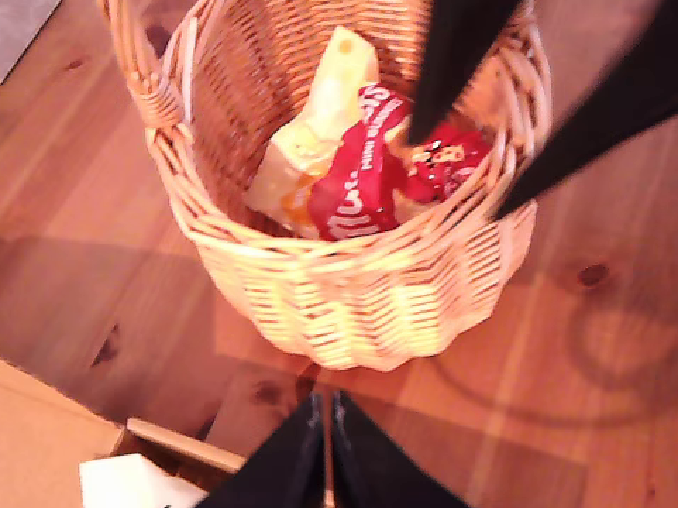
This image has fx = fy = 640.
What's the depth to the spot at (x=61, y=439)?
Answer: Around 29.8 centimetres.
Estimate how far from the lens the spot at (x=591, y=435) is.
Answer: Around 31.7 centimetres.
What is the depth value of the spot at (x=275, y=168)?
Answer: Around 38.3 centimetres.
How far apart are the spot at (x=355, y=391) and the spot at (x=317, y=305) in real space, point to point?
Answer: Around 9.1 centimetres.
